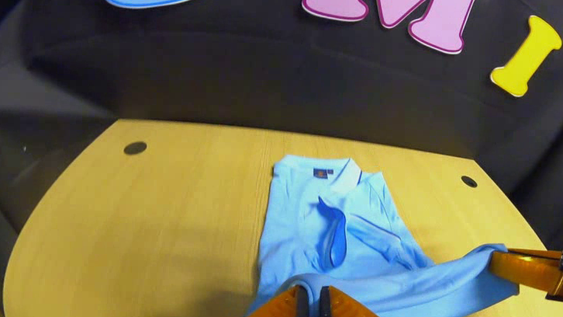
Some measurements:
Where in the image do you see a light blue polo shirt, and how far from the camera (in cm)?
column 357, row 220, 35.3 cm
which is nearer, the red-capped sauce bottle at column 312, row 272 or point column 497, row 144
Can't see any red-capped sauce bottle
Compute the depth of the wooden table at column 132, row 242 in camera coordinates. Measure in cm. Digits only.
28.6
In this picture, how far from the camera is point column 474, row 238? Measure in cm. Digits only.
34.8
